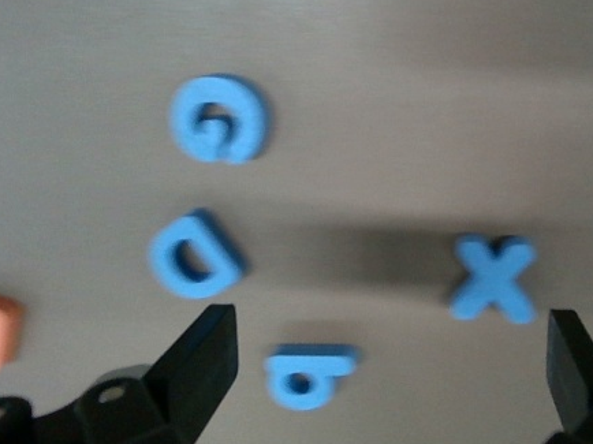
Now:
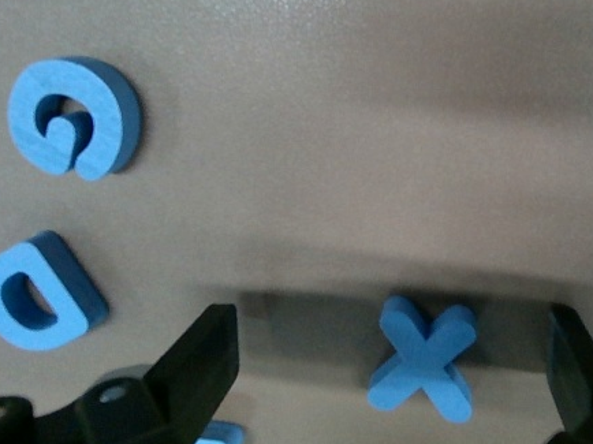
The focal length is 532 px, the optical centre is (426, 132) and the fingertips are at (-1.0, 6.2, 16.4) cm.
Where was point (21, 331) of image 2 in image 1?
[187, 284]
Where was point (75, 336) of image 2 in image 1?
[228, 285]
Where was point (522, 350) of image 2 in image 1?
[571, 265]
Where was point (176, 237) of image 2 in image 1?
[299, 203]
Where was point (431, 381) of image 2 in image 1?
[500, 295]
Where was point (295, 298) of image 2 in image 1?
[391, 240]
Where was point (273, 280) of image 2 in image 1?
[373, 229]
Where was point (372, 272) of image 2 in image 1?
[447, 213]
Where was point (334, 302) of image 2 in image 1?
[419, 240]
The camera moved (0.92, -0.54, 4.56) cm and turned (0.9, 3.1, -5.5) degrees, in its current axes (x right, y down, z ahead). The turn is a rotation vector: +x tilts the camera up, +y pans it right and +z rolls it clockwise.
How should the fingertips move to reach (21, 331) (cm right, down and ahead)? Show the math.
Same point in image 1: (187, 284)
Lens distortion: small
With the camera's turn undone = (187, 284) rotated by (-0.9, -3.1, 5.5) degrees = (136, 272)
Disparity in x = 136 − 21 = 115 px
Pixels from centre = 136 − 426 = -290 px
Depth = (focal length × move right − pixels from centre × move ahead) / disparity = (532 × 0.92 − (-290) × 4.56) / 115 = (489.44 − (-1322.4)) / 115 = 1811.84 / 115 = 15.8 cm
Right of the camera ≈ -12.2 cm
Down from the camera ≈ 5.9 cm
Offset = (right, down, depth) − fingertips = (-12.2, 5.9, 15.8) − (-1.0, 6.2, 16.4) = (-11.2, -0.3, -0.6) cm
Between the fingers? no
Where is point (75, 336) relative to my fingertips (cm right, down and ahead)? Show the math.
Same point in image 1: (228, 285)
Lens distortion: small
With the camera's turn undone = (228, 285) rotated by (-0.9, -3.1, 5.5) degrees = (179, 276)
Disparity in x = 179 − 75 = 104 px
Pixels from centre = 179 − 426 = -247 px
Depth = (focal length × move right − pixels from centre × move ahead) / disparity = (532 × 0.92 − (-247) × 4.56) / 104 = (489.44 − (-1126.32)) / 104 = 1615.76 / 104 = 15.5 cm
Right of the camera ≈ -10.3 cm
Down from the camera ≈ 6.1 cm
Offset = (right, down, depth) − fingertips = (-10.3, 6.1, 15.5) − (-1.0, 6.2, 16.4) = (-9.3, -0.1, -0.9) cm
Between the fingers? no
